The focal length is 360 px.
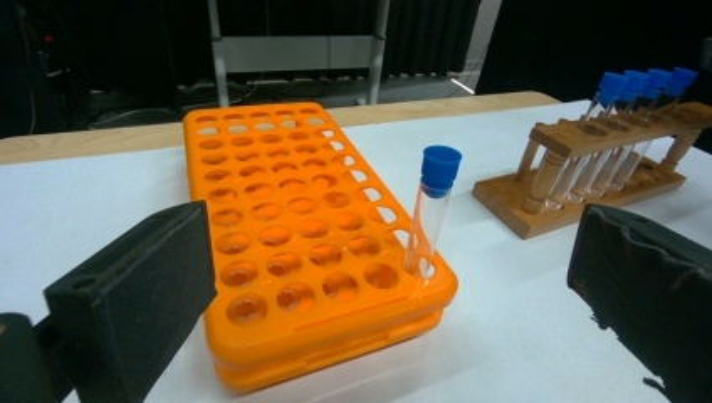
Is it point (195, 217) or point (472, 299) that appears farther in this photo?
point (472, 299)

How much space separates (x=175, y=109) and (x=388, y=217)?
1.549m

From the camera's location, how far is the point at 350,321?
16.7cm

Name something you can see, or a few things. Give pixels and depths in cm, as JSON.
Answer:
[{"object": "blue cap", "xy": [442, 165], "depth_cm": 15.3}]

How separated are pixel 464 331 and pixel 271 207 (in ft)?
0.464

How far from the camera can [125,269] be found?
0.058 metres

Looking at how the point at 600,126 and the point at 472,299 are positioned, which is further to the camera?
the point at 600,126

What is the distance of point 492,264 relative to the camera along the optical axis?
0.890 feet

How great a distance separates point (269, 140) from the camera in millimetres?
297

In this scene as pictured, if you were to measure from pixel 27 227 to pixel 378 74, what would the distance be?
172.6 cm

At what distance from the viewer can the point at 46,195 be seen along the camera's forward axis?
0.923 feet

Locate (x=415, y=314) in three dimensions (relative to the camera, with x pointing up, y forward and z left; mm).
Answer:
(-57, 183, -31)

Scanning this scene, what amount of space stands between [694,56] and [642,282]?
122.1cm

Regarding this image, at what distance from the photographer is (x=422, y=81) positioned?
2.493 m

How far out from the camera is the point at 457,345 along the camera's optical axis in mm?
214

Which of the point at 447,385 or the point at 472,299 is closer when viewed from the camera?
the point at 447,385

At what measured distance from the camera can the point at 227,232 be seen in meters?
0.201

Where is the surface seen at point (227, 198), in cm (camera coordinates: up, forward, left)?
(0.1, 23.1, 8.1)
